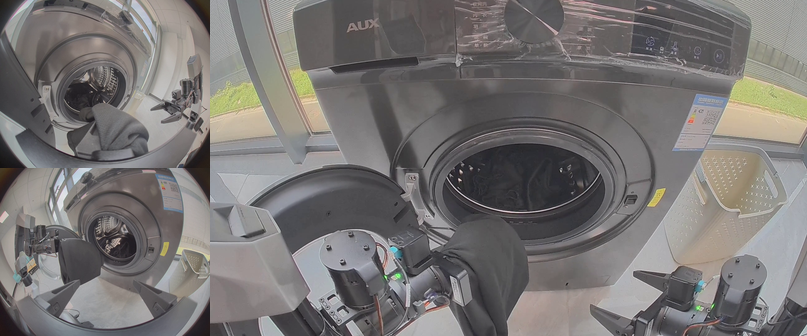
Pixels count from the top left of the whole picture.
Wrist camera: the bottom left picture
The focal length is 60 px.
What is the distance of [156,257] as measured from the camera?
6.62 inches

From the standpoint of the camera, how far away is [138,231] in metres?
0.165

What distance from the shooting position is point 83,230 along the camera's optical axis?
32.7cm

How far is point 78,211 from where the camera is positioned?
9.76 inches

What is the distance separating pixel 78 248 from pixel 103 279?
535 millimetres

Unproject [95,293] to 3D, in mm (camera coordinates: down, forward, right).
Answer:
(429, 496, -106)

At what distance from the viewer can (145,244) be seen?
0.572ft

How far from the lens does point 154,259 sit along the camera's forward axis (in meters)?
0.176

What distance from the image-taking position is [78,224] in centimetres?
31.4

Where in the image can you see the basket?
(192,270)

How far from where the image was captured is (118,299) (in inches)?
15.98

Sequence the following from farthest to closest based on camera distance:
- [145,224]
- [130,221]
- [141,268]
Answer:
[141,268], [130,221], [145,224]

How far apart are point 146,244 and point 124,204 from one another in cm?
15.2

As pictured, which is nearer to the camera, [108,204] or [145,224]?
[145,224]

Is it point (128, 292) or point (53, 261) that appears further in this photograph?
point (53, 261)

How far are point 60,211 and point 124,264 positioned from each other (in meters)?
2.718

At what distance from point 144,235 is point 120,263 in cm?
22.9

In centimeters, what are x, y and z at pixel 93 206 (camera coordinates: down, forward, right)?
(-19.0, 19.2, -5.0)
